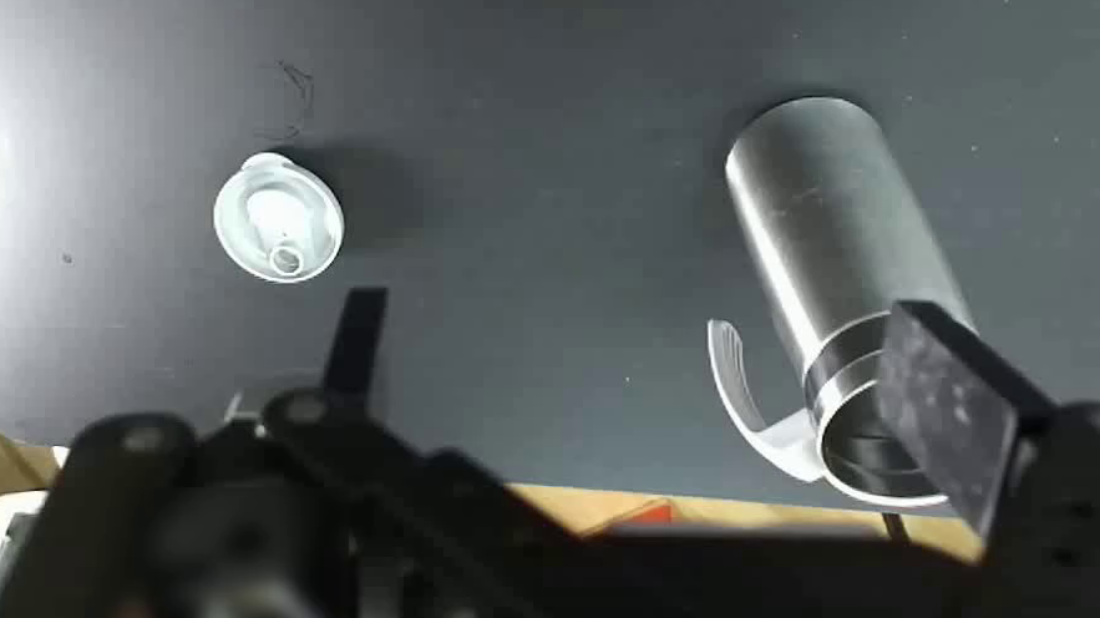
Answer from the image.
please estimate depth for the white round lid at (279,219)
The camera is 624 mm from the white round lid at (279,219).

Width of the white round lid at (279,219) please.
Looks like 89 mm.

